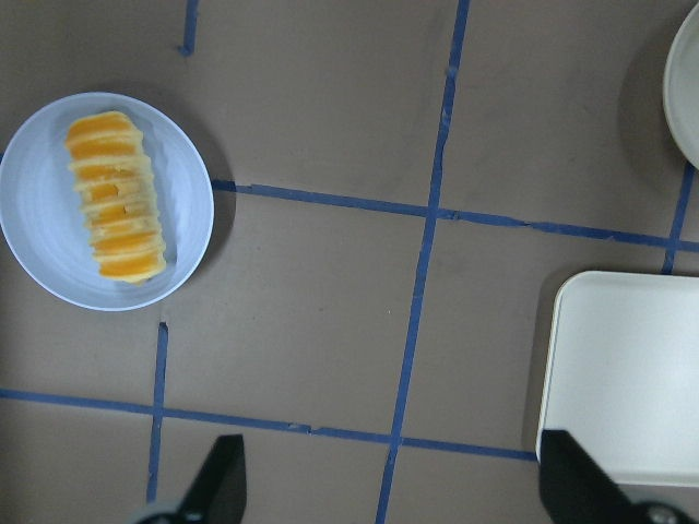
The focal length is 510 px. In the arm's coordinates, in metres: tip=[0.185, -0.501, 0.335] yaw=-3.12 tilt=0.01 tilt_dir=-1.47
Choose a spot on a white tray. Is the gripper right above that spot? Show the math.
White tray: pixel (623, 368)
Where the gripper would land: (365, 285)
Gap right in the picture ≈ 0.257 m
Gap up in the picture ≈ -0.092 m
Picture right, in the arm's axes = (cos(yaw), sin(yaw)) = (cos(-3.12), sin(-3.12)) = (-1.000, -0.022)
Picture up, in the arm's axes = (-sin(yaw), cos(yaw)) = (0.022, -1.000)
Move = gap right · picture right + gap up · picture up = 0.257 · (-1.000, -0.022) + (-0.092) · (0.022, -1.000) = (-0.259, 0.086) m
New position = tip + move = (0.185, -0.501) + (-0.259, 0.086) = (-0.074, -0.415) m
Distance to move = √((-0.259)² + 0.086²) = 0.273 m
Lined up (within 0.02 m)? 0.273 ≥ 0.02, so no
